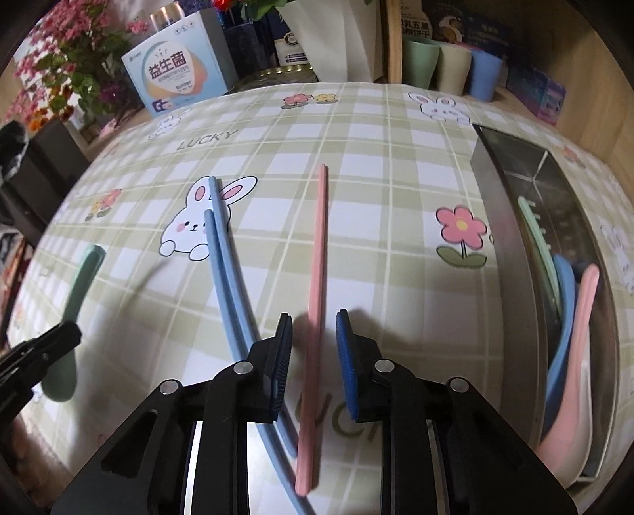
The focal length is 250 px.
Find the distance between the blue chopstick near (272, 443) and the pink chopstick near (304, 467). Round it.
Roughly 2 centimeters in a straight line.
